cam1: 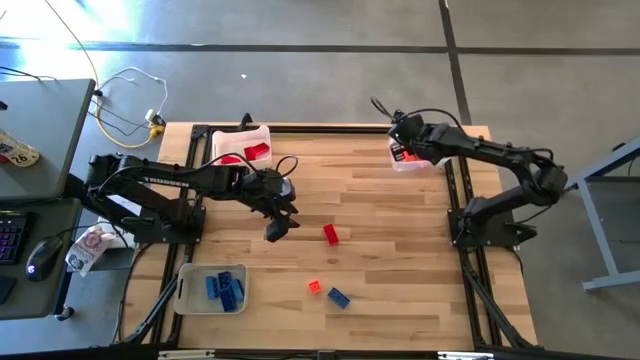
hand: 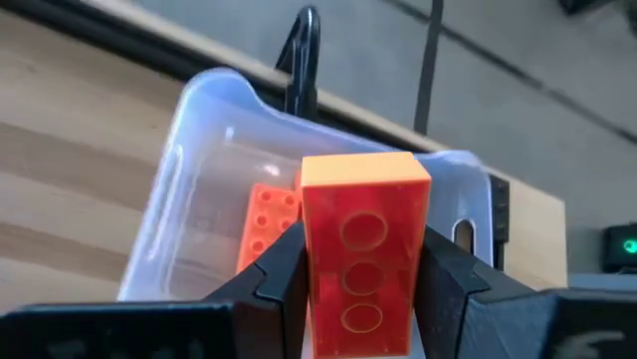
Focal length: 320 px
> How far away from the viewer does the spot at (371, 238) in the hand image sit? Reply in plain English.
Maybe 3.2 inches.
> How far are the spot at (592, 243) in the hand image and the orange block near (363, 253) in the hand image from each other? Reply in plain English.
roughly 92.9 inches
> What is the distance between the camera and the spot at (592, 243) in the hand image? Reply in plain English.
72.5 inches, roughly.
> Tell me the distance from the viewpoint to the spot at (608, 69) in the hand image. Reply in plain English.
Close to 98.8 inches.
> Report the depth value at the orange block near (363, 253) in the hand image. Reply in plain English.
It's roughly 3.2 inches from the lens.
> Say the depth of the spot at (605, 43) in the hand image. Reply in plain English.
The camera is 102.0 inches from the spot at (605, 43) in the hand image.
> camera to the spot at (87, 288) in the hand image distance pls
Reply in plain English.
Close to 7.4 inches.
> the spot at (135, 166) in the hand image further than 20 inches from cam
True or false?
false
